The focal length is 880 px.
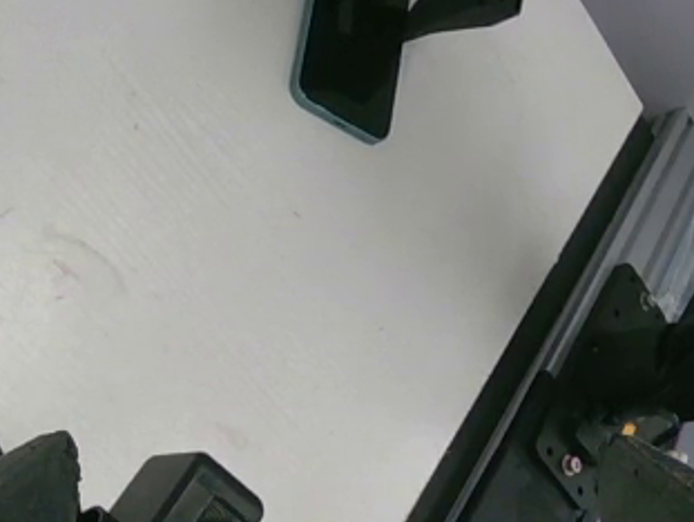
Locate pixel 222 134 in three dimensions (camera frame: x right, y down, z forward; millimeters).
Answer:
(-67, -66, 476)

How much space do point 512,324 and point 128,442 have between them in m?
0.293

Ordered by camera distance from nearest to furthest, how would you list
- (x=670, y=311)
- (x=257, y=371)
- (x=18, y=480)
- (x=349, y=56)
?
(x=18, y=480) → (x=257, y=371) → (x=349, y=56) → (x=670, y=311)

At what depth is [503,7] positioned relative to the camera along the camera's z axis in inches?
20.50

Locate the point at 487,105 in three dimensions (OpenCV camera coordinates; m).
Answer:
(0.099, -0.108, 0.632)

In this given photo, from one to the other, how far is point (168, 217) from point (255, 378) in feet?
0.304

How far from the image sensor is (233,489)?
0.216 metres

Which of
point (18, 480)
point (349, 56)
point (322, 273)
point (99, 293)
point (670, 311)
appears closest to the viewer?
point (18, 480)

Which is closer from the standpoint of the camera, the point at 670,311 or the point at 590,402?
the point at 590,402

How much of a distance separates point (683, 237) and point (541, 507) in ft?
1.051

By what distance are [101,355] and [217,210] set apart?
0.103 m

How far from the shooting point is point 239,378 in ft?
1.461

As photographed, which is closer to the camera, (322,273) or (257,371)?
(257,371)

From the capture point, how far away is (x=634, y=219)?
28.50 inches

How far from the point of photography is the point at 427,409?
525 mm

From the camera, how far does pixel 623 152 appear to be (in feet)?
2.477

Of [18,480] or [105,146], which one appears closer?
[18,480]

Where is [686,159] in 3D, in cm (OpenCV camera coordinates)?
(30.6, -9.1, 80.3)

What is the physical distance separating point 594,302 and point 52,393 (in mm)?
416

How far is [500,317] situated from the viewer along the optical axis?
1.933ft

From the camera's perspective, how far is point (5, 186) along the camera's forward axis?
393 millimetres

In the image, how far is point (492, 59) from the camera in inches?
25.43

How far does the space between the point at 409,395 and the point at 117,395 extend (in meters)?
0.186
